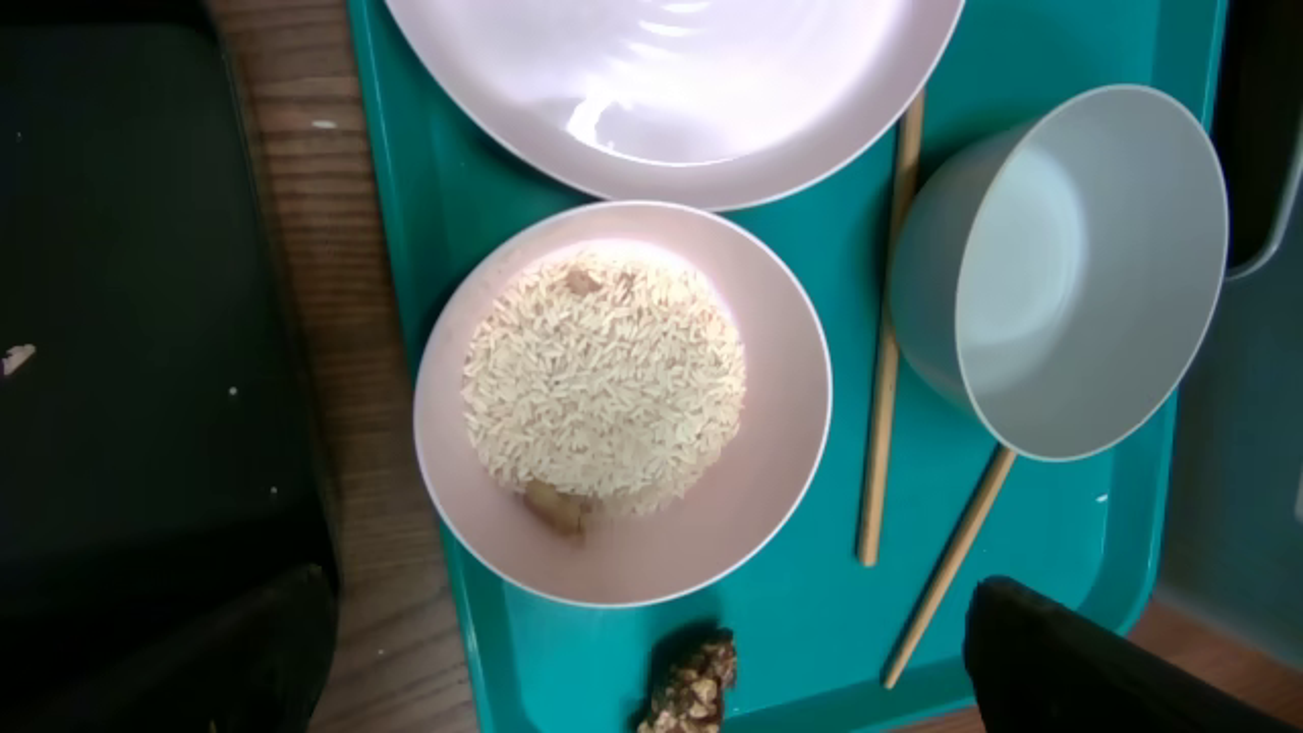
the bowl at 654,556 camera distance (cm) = 21.3
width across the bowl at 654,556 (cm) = 11.8
